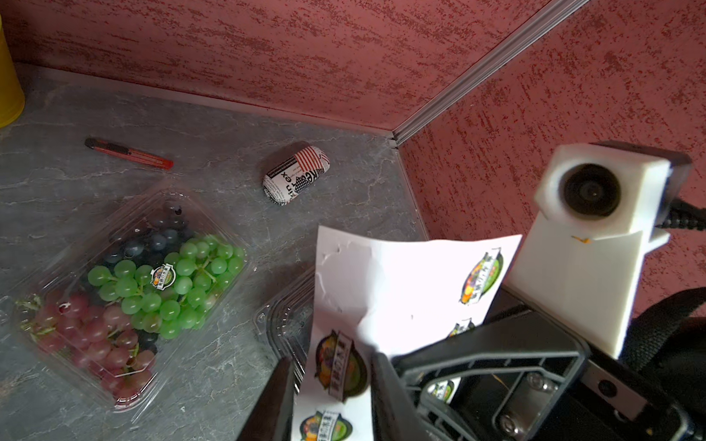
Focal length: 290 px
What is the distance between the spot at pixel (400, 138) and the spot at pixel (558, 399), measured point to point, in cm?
about 81.1 centimetres
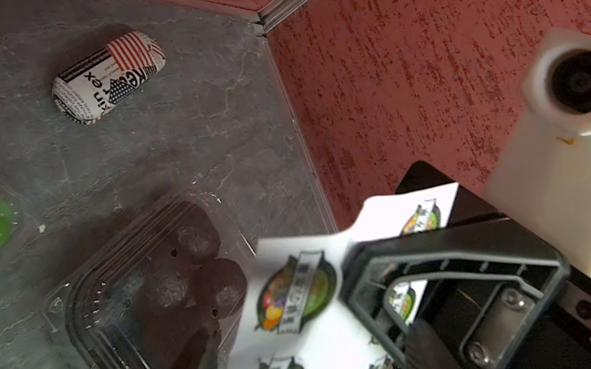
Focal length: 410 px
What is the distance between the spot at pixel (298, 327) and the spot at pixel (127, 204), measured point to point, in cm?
about 43.1 centimetres
